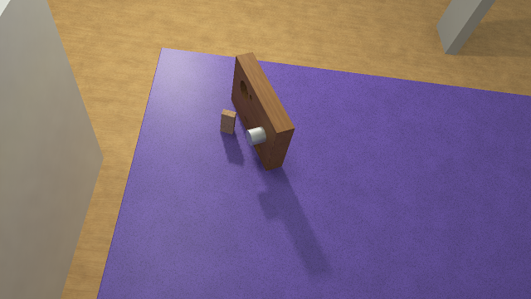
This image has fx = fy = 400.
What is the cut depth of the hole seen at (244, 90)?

13 mm.

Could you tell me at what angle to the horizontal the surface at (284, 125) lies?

1°.

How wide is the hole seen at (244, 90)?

45 mm.

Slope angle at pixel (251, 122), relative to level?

90°.

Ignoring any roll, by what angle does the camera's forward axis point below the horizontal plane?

56°.

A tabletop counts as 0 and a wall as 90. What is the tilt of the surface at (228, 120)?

89°.

